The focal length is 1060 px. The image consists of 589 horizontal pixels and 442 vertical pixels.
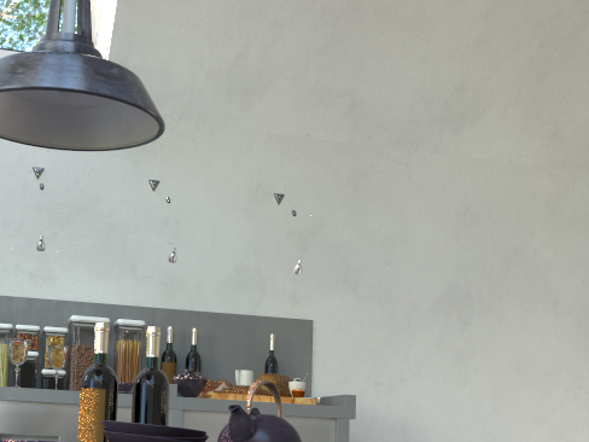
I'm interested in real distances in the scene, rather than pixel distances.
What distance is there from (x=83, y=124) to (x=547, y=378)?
3.54 metres

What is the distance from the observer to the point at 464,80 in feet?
17.0

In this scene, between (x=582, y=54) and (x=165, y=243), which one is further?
(x=582, y=54)

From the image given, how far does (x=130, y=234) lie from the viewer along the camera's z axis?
4801 mm

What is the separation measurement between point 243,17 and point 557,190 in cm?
191

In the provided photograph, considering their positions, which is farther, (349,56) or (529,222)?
(529,222)

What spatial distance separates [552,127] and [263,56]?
1.55 m

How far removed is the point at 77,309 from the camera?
465 cm

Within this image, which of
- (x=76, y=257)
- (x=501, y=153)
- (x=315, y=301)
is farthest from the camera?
(x=501, y=153)

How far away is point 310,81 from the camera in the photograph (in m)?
5.01

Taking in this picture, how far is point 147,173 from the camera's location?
489 centimetres

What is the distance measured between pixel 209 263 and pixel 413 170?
3.81 feet

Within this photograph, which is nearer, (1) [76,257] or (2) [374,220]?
(1) [76,257]

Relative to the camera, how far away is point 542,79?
17.2 feet

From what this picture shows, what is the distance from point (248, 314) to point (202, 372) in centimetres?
36

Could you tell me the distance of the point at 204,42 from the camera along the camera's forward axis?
4783 mm

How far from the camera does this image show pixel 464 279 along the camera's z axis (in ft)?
17.4

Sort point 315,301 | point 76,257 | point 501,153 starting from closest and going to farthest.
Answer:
1. point 76,257
2. point 315,301
3. point 501,153

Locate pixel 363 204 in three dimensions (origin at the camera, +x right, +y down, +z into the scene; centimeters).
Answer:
(34, -7, 521)

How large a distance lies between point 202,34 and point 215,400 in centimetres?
164

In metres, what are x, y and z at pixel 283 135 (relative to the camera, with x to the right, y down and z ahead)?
(-0.05, -0.40, 5.14)

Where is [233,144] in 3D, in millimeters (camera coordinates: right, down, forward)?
(-285, -358, 5053)

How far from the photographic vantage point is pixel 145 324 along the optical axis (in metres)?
4.61
